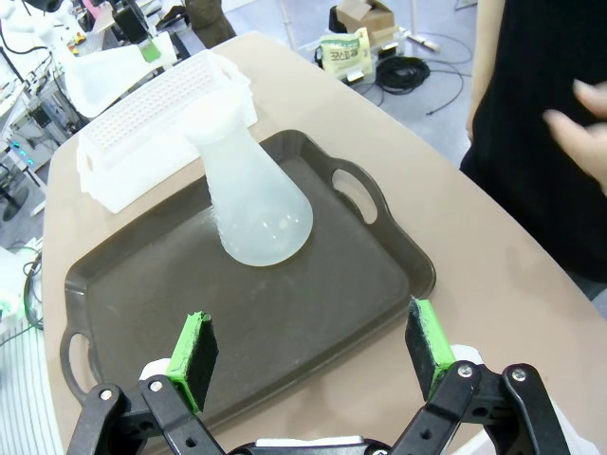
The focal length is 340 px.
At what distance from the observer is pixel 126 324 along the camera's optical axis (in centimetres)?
36.5

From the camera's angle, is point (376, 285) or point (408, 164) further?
point (408, 164)

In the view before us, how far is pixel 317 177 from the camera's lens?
422 mm

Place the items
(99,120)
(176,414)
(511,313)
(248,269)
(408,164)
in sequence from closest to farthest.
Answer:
(176,414), (511,313), (248,269), (408,164), (99,120)

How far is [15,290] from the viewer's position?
60.4 cm

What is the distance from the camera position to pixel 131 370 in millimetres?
332

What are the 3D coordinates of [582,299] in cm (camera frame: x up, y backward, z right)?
(-6.5, -27.0, 29.0)

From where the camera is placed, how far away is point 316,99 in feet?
1.716

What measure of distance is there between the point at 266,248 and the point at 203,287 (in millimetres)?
97

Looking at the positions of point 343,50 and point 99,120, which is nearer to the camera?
point 99,120

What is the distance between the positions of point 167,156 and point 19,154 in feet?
8.885

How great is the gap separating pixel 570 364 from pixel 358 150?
35.9 cm

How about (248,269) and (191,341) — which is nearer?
(191,341)

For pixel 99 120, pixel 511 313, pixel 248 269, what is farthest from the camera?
pixel 99 120

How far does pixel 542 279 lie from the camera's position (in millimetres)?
295

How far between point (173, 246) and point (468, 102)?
1892 millimetres

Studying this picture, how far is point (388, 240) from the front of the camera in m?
0.343

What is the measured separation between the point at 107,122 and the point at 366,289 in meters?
0.548

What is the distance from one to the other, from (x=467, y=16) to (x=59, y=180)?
10.502 ft

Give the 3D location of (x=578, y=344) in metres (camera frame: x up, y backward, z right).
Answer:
(-0.106, -0.248, 0.269)

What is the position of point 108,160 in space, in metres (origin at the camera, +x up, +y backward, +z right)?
(0.142, -0.566, -0.368)

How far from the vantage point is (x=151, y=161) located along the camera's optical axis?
17.81 inches

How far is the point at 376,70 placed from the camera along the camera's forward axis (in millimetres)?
1947
